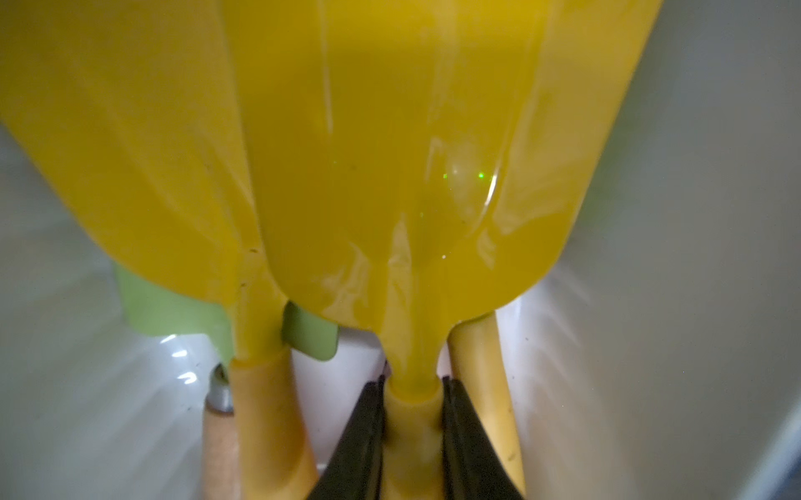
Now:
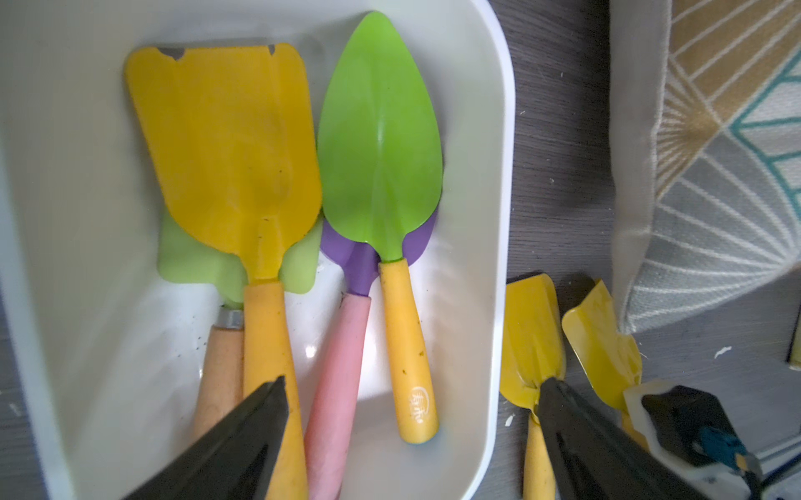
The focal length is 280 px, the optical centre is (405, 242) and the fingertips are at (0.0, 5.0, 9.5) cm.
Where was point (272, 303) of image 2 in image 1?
[265, 397]
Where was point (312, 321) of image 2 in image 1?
[345, 379]
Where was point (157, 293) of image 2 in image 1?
[135, 350]
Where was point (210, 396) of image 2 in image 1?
[209, 492]
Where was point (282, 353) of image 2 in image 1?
[287, 469]
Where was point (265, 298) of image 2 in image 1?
[254, 391]
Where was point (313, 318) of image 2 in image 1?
[347, 376]
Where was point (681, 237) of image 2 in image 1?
out of view
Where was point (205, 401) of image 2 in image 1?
[206, 494]
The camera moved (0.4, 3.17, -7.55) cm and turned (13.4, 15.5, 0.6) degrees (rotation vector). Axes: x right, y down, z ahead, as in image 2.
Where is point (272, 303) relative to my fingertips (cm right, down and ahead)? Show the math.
Same point in image 1: (265, 397)
Lens distortion: small
With the camera's turn undone = (265, 397) rotated by (-13.4, -15.5, -0.6) degrees = (107, 555)
Parallax in y = 555 − 303 = 252 px
Pixels from centre = 555 − 242 = 313 px
Depth = (focal length × move down − pixels from centre × move ahead) ÷ parallax = (280 × 3.17 − 313 × (-7.55)) ÷ 252 = (887.6 − (-2363.15)) ÷ 252 = 3250.75 ÷ 252 = 12.9 cm
Right of the camera = (x − centre x) × depth ÷ focal length = (272 − 405) × 12.9 ÷ 280 = -6.1 cm
Down from the camera = (y − centre y) × depth ÷ focal length = (303 − 242) × 12.9 ÷ 280 = 2.8 cm
Offset = (right, down, depth) − fingertips = (-6.1, 2.8, 12.9) − (0.0, 5.0, 9.5) = (-6.1, -2.2, 3.4) cm
Would closing now pinch that exact spot? no
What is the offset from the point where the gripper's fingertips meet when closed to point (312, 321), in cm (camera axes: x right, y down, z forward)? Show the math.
Same point in image 1: (345, 379)
Lens distortion: small
With the camera's turn undone = (345, 379) rotated by (-13.4, -15.5, -0.6) degrees = (241, 498)
Parallax in y = 498 − 321 = 177 px
Pixels from centre = 498 − 242 = 256 px
Depth = (focal length × move down − pixels from centre × move ahead) ÷ parallax = (280 × 3.17 − 256 × (-7.55)) ÷ 177 = (887.6 − (-1932.8)) ÷ 177 = 2820.4 ÷ 177 = 15.9 cm
Right of the camera ≈ -5.3 cm
Down from the camera ≈ 4.2 cm
Offset = (right, down, depth) − fingertips = (-5.3, 4.2, 15.9) − (0.0, 5.0, 9.5) = (-5.3, -0.8, 6.4) cm
Would closing now pinch that exact spot? no
